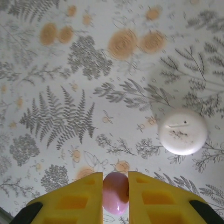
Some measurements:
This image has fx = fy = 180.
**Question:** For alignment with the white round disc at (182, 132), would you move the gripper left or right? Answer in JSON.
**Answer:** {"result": "right"}

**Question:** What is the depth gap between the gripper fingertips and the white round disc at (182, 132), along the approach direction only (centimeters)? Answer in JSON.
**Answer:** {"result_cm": 8.7}

